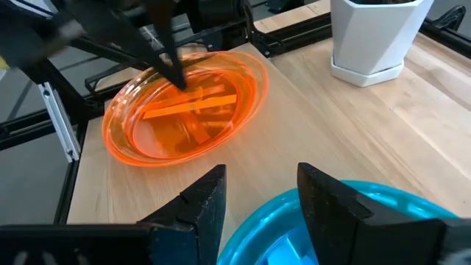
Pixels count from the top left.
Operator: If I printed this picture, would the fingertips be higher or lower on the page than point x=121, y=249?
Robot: higher
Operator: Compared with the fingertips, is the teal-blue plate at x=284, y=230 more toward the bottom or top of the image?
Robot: bottom
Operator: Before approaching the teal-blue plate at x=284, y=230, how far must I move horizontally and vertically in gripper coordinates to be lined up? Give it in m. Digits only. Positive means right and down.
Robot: 0.016, 0.050
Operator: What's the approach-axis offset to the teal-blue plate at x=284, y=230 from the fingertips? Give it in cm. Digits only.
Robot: 1.9
